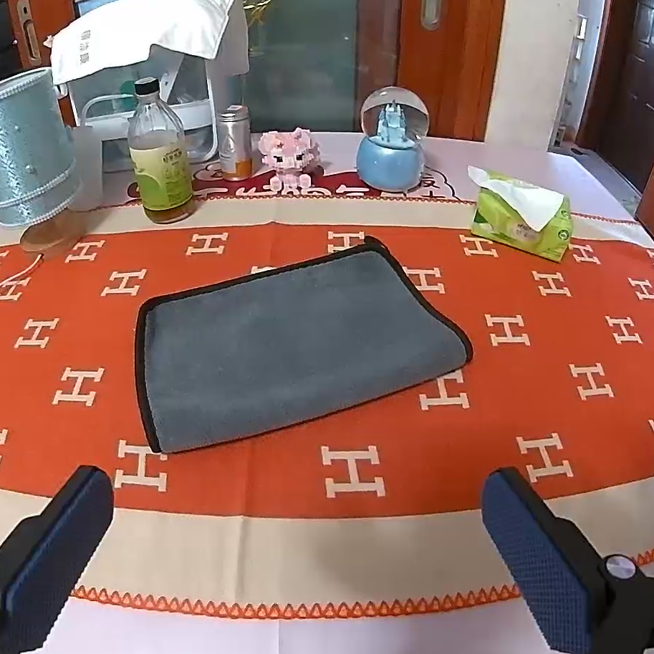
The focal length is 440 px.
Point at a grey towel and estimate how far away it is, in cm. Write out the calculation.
Pixel: (285, 347)
Edge pixels: (136, 385), (429, 303)
Apparent size = sqrt((429 - 136)^2 + (385 - 303)^2) = 304 px
Real size ≈ 29.5 cm
Distance = focal length * real size / apparent size = 440 * 29.5 / 304 = 42.7 cm
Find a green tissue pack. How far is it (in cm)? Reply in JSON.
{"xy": [519, 214], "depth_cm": 46.2}
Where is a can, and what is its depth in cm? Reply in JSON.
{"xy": [233, 123], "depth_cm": 58.3}
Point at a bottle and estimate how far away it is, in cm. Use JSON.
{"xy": [157, 149], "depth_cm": 48.8}
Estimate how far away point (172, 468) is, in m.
0.343
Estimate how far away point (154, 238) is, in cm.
55.3
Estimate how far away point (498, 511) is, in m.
0.101
